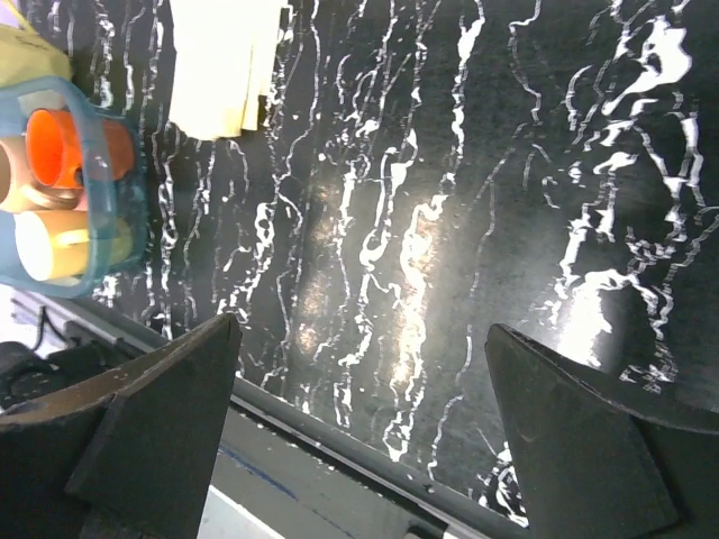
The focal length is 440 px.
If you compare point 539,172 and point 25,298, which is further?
point 25,298

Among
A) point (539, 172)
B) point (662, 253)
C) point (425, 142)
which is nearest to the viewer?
point (662, 253)

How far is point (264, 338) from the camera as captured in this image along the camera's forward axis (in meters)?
0.473

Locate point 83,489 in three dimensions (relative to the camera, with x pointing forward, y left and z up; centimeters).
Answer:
(6.9, 4.4, -3.4)

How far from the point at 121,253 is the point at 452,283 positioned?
410mm

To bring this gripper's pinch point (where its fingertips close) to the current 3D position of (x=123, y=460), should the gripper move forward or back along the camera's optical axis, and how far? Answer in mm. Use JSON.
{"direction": "back", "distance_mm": 70}

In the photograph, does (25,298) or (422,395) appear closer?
(422,395)

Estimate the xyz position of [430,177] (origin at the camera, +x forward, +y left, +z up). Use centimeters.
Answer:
(35.0, -5.3, 7.7)

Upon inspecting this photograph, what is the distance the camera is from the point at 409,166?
0.358 meters

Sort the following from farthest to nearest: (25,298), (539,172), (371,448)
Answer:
(25,298) > (371,448) > (539,172)

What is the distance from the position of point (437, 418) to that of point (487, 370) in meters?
0.065

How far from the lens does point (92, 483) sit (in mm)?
71

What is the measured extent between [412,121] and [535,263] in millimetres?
146

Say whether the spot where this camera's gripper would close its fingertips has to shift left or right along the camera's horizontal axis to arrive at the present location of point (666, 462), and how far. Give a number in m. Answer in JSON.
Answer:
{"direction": "right", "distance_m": 0.044}

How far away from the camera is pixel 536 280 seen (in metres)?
0.318

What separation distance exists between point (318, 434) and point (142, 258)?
1.074 feet

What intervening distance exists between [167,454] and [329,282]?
1.056 ft

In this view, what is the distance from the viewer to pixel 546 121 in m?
0.301

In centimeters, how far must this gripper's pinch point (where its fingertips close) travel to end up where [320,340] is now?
29.0

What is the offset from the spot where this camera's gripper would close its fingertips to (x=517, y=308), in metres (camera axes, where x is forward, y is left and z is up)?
(0.179, -0.116, -0.006)

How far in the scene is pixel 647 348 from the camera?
287 millimetres

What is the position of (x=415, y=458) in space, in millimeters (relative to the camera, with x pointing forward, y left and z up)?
(394, -46, -166)

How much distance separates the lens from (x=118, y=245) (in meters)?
0.524

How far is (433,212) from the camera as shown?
353mm

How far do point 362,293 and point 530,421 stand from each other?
0.293 meters

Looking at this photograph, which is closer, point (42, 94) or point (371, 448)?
point (371, 448)

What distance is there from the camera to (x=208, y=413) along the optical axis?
121 mm
